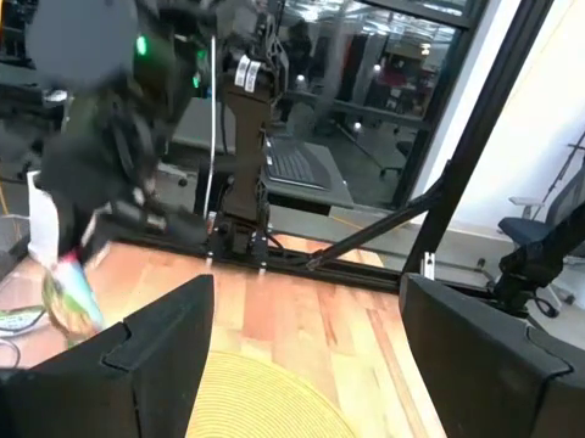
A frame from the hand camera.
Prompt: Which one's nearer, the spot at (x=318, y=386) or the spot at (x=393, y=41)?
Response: The spot at (x=318, y=386).

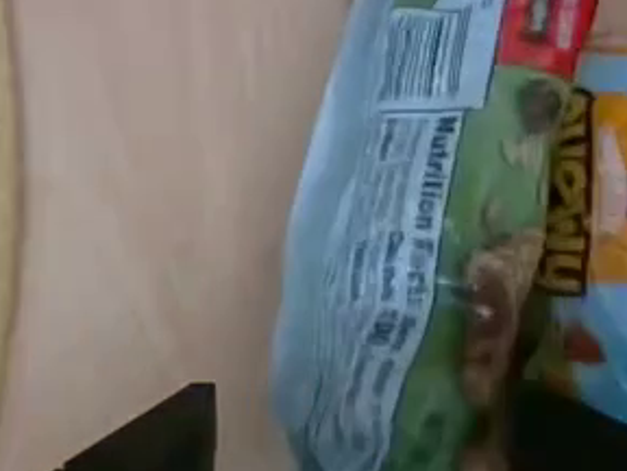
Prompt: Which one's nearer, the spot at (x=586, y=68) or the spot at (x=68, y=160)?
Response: The spot at (x=586, y=68).

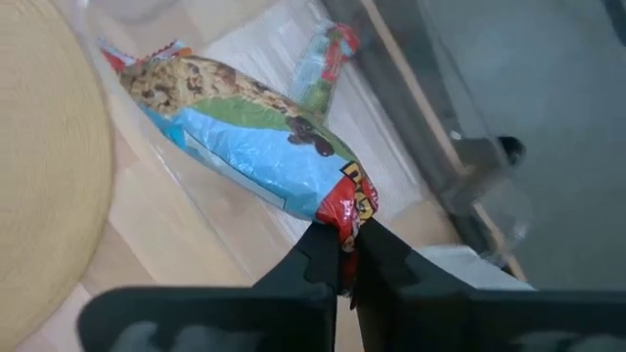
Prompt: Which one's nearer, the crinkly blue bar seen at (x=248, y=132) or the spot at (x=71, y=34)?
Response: The crinkly blue bar seen at (x=248, y=132).

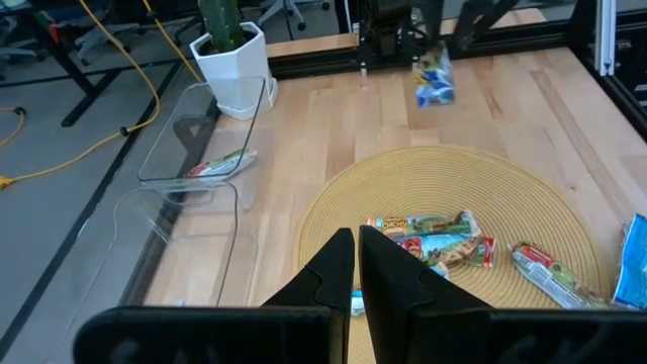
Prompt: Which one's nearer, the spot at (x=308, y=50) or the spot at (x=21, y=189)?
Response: The spot at (x=308, y=50).

